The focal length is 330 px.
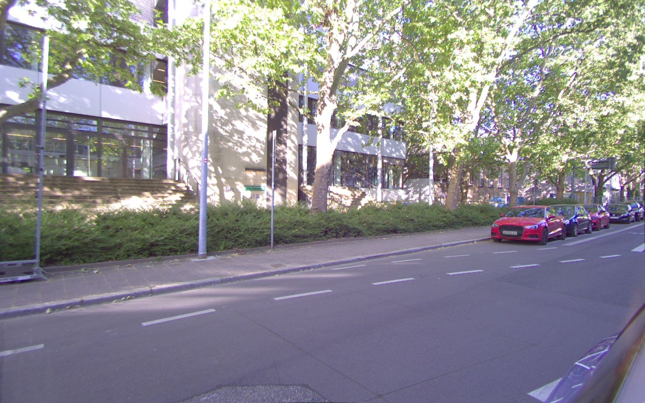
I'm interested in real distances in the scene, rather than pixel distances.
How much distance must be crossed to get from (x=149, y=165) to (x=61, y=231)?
45.1 ft

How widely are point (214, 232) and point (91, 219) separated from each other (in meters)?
2.81

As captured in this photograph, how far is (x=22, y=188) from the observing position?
11.9 meters

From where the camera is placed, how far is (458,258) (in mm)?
8902

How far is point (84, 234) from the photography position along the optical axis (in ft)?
22.6

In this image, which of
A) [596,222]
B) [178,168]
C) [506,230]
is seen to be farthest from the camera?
[596,222]

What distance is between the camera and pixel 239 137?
1748cm

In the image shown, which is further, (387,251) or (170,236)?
(387,251)

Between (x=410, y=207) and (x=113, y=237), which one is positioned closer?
(x=113, y=237)

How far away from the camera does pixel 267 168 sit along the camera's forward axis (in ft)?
61.2

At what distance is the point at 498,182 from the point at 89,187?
57.2 meters

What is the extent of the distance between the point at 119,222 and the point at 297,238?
4.70 meters

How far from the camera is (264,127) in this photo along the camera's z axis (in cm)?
1842

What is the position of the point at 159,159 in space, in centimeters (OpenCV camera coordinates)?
(-1026, -237, 2149)

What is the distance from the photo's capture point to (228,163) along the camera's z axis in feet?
56.1

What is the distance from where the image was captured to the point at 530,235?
471 inches

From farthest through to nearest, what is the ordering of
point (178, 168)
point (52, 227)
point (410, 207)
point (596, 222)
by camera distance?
point (596, 222) > point (178, 168) > point (410, 207) > point (52, 227)

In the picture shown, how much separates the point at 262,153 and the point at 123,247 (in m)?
11.6

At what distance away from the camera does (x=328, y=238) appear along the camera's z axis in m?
10.8

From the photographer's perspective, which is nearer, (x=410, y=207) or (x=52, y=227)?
(x=52, y=227)

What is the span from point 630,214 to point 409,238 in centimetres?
2279

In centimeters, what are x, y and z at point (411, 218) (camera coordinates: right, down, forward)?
(399, 86, 1430)

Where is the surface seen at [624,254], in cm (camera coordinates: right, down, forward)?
(855, 153, 931)
